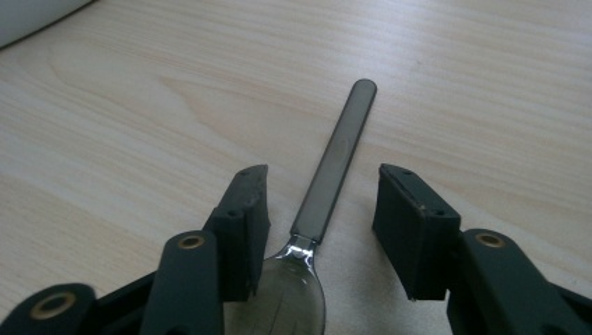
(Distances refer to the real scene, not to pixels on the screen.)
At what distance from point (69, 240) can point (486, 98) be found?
7.34 inches

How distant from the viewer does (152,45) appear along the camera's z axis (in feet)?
0.525

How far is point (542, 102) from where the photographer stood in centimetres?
14.4

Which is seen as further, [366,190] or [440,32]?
[440,32]

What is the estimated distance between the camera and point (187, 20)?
171mm

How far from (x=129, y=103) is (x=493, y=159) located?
163 millimetres

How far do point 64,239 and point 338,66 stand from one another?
138 millimetres

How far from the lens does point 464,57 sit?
0.158 meters

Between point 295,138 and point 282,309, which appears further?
point 295,138

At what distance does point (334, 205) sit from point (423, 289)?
0.047 metres

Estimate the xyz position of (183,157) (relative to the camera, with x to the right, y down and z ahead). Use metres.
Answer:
(-0.046, -0.004, 0.126)

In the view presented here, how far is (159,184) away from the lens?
0.392 feet

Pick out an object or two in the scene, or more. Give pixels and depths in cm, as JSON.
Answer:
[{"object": "spoon", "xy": [335, 159], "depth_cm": 12.2}]

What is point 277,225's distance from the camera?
0.367 ft

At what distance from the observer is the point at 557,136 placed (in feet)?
0.440

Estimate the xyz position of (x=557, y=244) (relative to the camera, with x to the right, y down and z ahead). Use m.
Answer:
(0.096, 0.028, 0.110)

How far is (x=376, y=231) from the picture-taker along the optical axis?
10.8cm

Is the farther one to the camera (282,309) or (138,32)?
(138,32)
